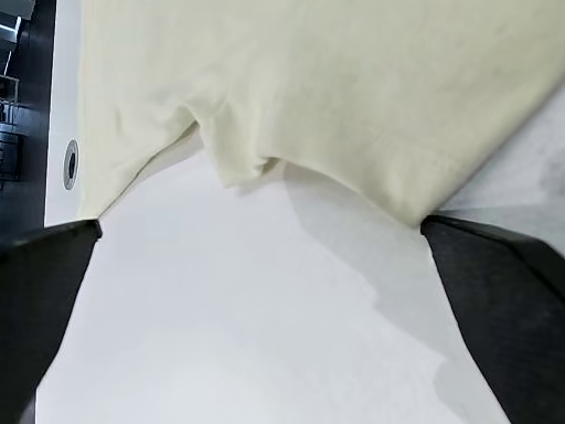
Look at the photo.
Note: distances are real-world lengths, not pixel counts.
[INFO] point-to-point distance pixel 297,368–pixel 322,200: 6.4 cm
[INFO] closer: pixel 296,288 or pixel 432,214: pixel 432,214
[INFO] deeper of pixel 476,48 and pixel 297,368: pixel 297,368
[INFO] pixel 137,268/pixel 322,200 farther from lens: pixel 137,268
[INFO] pixel 377,403 distance to camera: 10.1 cm
